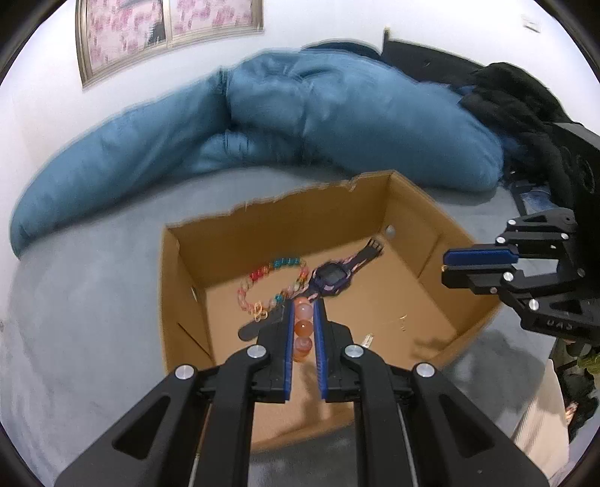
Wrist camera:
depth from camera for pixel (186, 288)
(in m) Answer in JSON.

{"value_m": 0.232}

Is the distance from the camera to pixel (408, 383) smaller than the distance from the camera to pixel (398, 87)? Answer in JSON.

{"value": true}

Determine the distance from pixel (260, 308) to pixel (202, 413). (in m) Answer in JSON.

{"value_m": 0.211}

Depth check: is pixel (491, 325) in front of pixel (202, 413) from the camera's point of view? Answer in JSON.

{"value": false}

